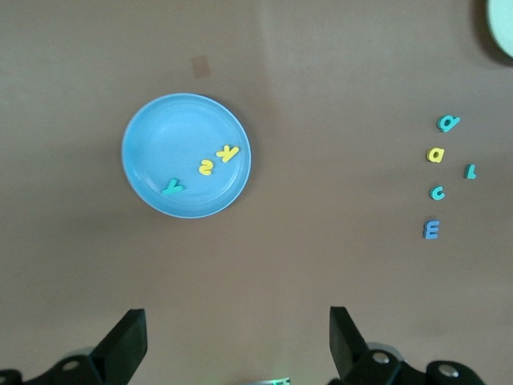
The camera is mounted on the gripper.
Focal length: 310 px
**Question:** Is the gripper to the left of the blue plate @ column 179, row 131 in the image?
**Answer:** Nope.

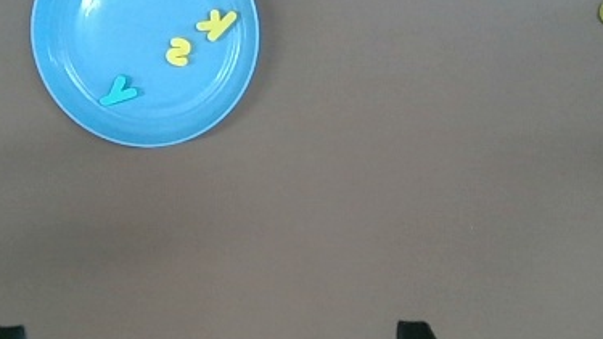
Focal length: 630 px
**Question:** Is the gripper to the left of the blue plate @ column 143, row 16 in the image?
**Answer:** Nope.

